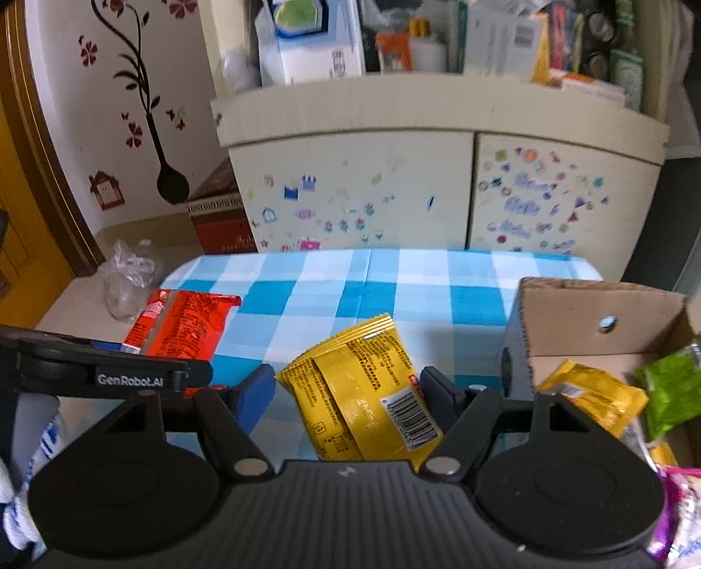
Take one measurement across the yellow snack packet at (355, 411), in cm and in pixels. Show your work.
Actual size ≈ 4.9 cm
Edge pixels: (309, 435), (417, 381)
Apparent size = √((417 - 309)² + (435 - 381)²) = 121 px
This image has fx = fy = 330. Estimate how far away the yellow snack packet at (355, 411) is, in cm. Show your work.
Distance = focal length · actual size / apparent size = 330 · 4.9 / 121 = 13.4 cm
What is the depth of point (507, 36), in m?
0.20
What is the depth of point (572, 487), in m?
0.04
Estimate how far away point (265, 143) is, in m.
0.32
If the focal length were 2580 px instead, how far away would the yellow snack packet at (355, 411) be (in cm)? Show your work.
Distance = focal length · actual size / apparent size = 2580 · 4.9 / 121 = 104.5 cm
